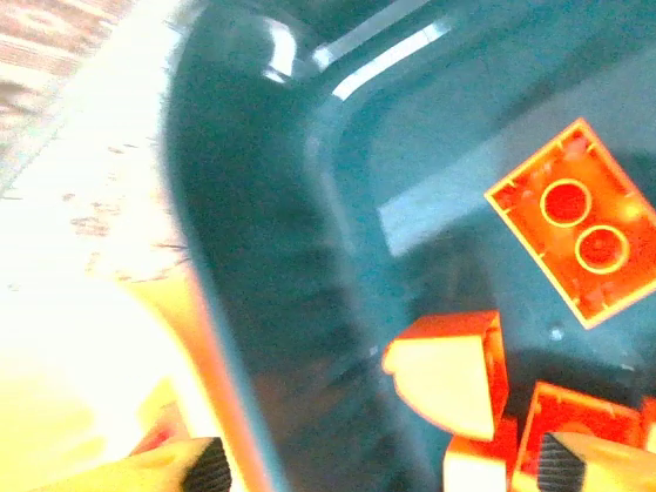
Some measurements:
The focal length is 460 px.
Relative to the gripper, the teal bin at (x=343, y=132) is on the left.
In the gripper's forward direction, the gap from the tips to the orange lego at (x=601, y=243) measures 4.6 centimeters.
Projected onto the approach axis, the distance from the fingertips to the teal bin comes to 9.9 centimeters.
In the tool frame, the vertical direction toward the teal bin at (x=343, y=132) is up.
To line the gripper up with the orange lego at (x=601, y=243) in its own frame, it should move 5.9 centimeters to the right and 2.9 centimeters up.
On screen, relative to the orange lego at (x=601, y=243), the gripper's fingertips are lower.
